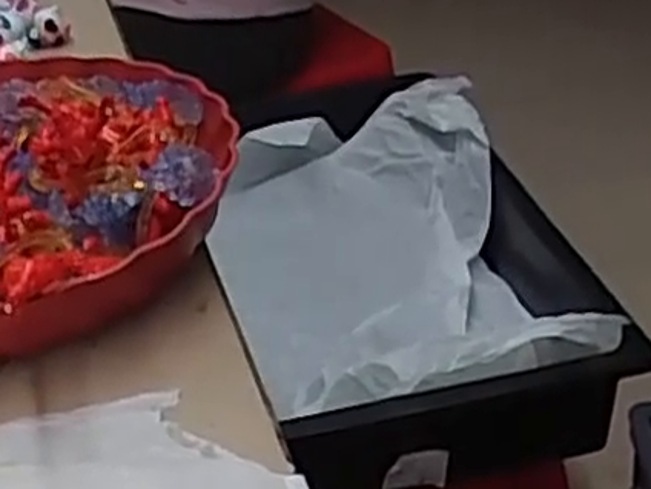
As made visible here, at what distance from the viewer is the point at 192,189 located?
51.3 centimetres

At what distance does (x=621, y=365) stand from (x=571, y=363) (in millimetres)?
30

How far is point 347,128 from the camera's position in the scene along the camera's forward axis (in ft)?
3.220

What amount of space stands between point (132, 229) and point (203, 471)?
15.7 cm

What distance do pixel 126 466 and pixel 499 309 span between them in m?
0.489

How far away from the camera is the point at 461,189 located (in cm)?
89.5

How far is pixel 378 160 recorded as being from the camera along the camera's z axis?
98.0cm

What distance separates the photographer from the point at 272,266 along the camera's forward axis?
92.5 centimetres

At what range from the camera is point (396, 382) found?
655mm

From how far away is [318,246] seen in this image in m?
0.934

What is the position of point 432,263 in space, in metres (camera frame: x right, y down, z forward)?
(0.084, 0.015, 0.875)

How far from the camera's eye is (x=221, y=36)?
1.167 m

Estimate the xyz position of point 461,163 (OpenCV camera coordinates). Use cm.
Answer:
(11.1, -6.6, 89.8)

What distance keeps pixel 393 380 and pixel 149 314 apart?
210 millimetres

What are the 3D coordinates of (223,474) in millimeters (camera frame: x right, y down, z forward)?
(-39, 86, 413)

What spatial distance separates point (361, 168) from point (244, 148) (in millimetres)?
107

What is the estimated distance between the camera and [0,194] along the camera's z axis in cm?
48.1
